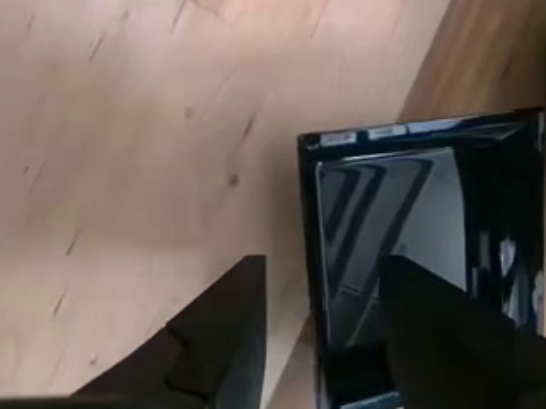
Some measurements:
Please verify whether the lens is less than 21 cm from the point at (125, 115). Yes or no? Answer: Yes.
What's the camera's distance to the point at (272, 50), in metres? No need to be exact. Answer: 0.11 m.
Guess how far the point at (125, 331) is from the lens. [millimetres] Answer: 112 mm.
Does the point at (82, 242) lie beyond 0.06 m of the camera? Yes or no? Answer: Yes.
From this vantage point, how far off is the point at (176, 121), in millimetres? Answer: 108 mm.
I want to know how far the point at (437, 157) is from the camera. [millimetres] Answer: 119 mm.
